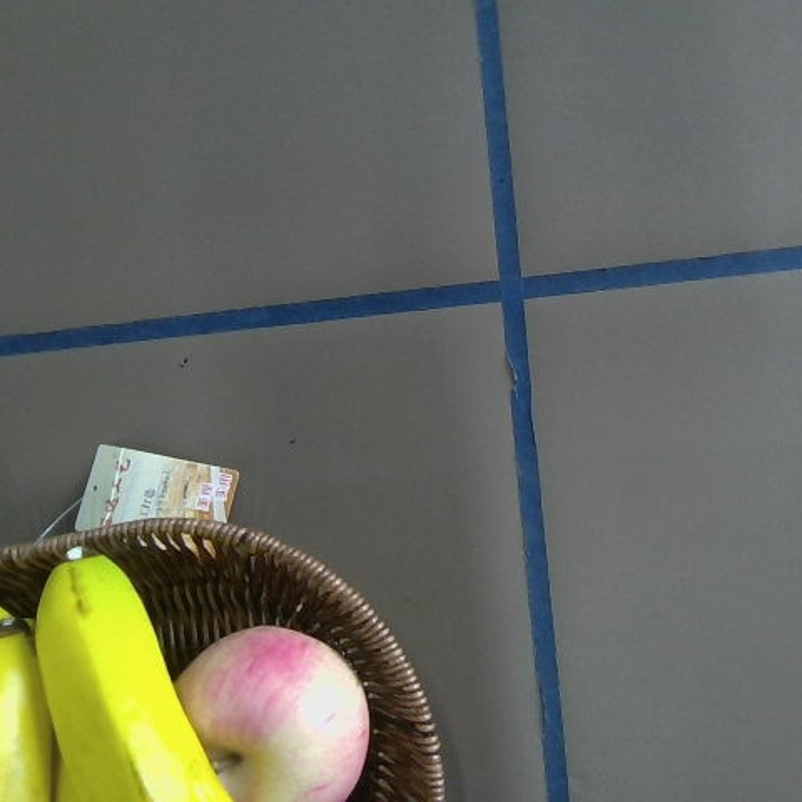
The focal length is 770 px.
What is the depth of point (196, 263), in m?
0.37
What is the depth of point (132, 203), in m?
0.37
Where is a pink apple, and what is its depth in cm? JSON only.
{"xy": [271, 710], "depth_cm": 28.5}
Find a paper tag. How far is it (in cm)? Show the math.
Pixel: (157, 487)
Edge pixels: (85, 486), (227, 514)
Apparent size = sqrt((227 - 85)^2 + (514 - 486)^2) = 145 px
Real size ≈ 7.2 cm
Distance = focal length * real size / apparent size = 770 * 7.2 / 145 = 38.2 cm
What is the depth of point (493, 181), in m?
0.35
